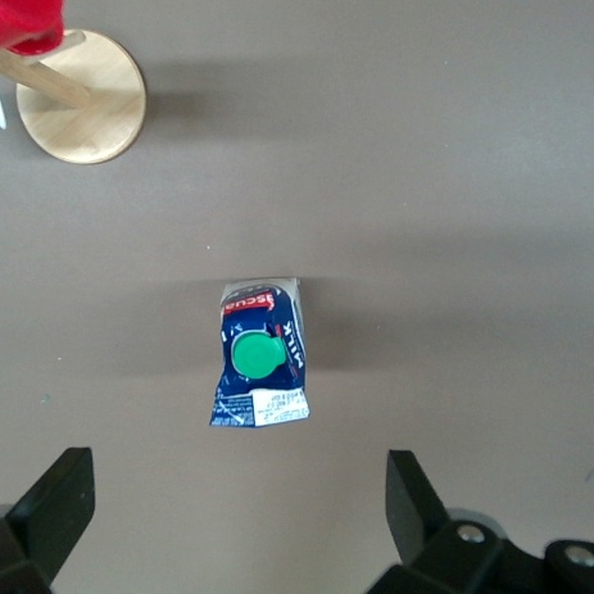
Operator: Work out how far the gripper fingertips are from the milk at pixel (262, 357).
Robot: It's 7.0 inches.
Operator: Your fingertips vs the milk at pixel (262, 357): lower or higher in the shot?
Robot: The fingertips are lower in the shot.
